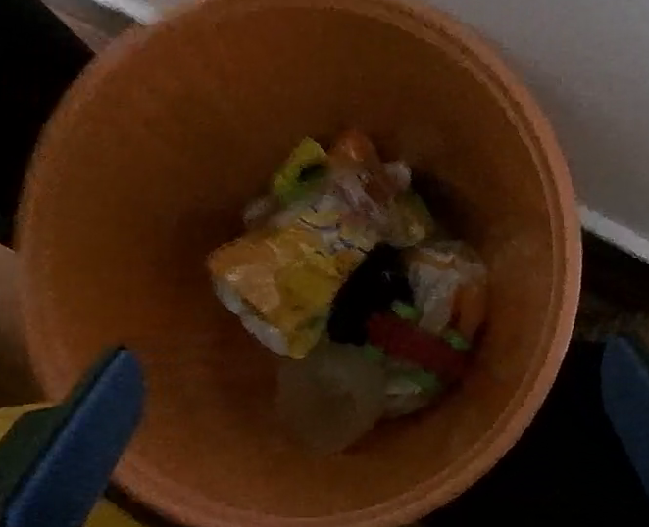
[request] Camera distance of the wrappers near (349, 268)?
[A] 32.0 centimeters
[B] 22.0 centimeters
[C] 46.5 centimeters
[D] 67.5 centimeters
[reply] A
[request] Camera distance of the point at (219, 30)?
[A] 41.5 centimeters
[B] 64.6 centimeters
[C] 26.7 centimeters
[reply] C
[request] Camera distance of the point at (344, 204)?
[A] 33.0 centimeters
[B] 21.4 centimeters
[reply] A
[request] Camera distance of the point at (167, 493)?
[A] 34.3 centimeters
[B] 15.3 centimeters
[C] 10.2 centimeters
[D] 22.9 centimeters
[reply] D
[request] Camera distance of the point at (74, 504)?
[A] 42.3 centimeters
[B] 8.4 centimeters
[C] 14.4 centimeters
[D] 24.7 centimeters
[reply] B
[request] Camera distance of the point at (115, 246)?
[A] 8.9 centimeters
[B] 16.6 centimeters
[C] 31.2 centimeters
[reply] C
